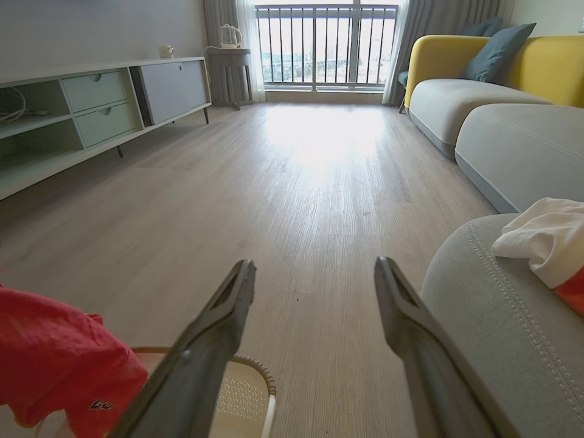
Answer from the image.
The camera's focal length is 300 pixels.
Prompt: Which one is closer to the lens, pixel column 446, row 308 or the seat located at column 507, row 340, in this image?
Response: The seat located at column 507, row 340

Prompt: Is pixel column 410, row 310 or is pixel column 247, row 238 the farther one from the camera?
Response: Pixel column 247, row 238

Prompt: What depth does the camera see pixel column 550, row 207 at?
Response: 12.5 in

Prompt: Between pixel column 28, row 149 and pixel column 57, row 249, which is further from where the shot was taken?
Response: Pixel column 28, row 149

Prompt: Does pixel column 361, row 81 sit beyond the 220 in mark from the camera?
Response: Nope

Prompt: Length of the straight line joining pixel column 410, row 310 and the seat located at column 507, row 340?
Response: 11.5 in

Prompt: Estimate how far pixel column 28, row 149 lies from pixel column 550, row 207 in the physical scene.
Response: 75.1 in

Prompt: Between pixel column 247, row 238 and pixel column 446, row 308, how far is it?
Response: 29.2 in

